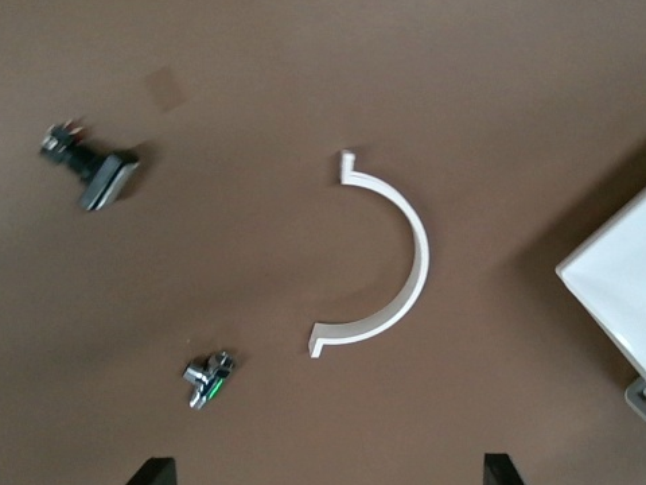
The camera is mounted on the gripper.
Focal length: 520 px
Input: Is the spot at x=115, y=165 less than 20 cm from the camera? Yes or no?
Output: No
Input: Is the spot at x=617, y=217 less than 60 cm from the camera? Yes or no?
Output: Yes
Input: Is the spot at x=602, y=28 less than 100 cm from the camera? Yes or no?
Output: Yes
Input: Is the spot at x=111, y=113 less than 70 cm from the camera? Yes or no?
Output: Yes
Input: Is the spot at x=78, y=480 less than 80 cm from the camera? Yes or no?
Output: Yes
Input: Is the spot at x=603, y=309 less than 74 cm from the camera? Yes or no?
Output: Yes
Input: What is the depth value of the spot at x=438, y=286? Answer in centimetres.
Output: 50.2 cm or so.
